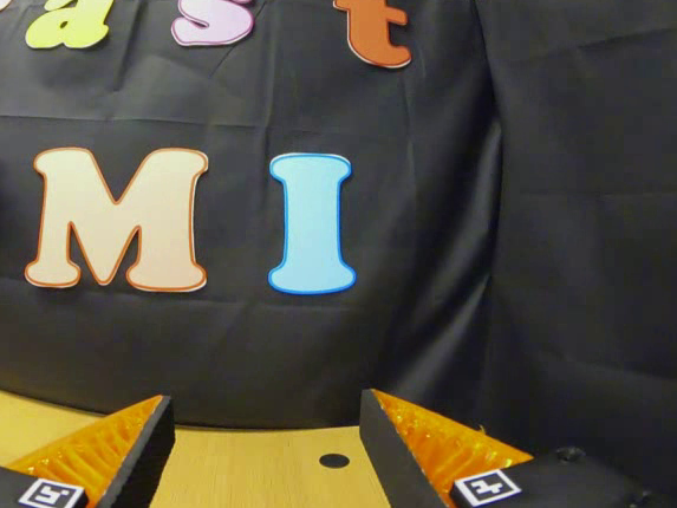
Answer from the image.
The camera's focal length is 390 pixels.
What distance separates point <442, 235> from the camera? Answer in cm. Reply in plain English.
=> From the lens, point <442, 235> is about 83.1 centimeters away.
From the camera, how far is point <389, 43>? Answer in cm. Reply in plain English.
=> The distance from the camera to point <389, 43> is 79.0 centimeters.
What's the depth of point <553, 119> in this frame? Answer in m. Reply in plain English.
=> The distance from the camera to point <553, 119> is 0.714 meters.
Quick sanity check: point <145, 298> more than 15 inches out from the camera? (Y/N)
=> Y
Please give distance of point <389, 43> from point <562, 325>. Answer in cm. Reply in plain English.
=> Point <562, 325> lies at a distance from point <389, 43> of about 83.1 centimeters.
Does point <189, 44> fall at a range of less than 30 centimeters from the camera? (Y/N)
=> N
